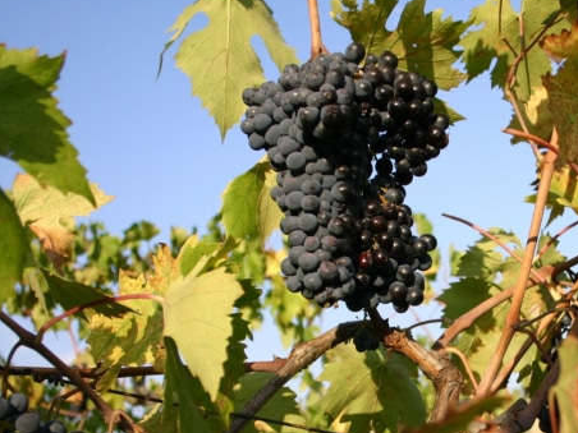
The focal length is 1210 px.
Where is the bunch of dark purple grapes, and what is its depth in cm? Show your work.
Location: (348, 174)
Endpoints: (335, 54), (363, 307)
Size in the image = sqrt((363 - 335)^2 + (307 - 54)^2) = 255 px
Actual size: about 17.7 cm
Distance = focal length * actual size / size in the image = 1210 * 17.7 / 255 = 84.0 cm
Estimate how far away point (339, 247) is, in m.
0.828
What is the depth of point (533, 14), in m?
1.007
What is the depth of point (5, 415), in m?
0.754
